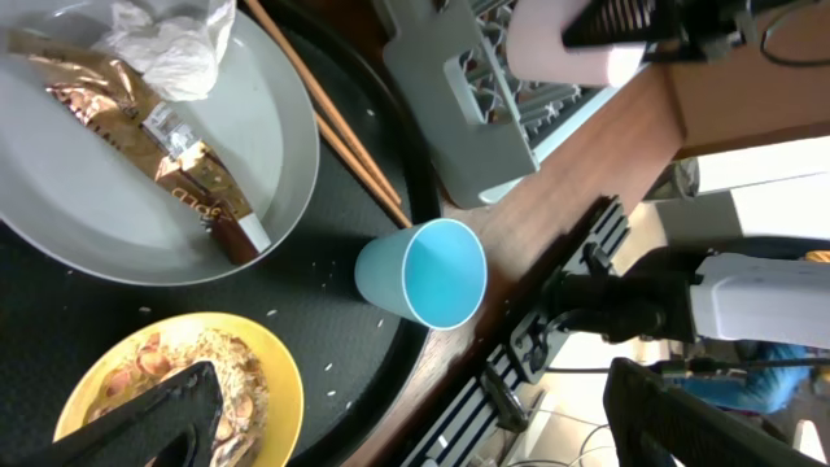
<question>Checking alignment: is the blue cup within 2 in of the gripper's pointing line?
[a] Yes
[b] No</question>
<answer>b</answer>
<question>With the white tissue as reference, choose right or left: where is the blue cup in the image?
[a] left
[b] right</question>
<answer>b</answer>
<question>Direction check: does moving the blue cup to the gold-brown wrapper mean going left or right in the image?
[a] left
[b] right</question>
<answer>a</answer>
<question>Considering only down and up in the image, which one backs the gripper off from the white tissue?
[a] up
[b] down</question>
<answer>b</answer>
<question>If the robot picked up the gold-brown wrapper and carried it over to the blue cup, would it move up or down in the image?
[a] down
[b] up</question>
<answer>a</answer>
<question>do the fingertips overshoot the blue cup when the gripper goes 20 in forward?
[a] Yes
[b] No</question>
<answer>a</answer>
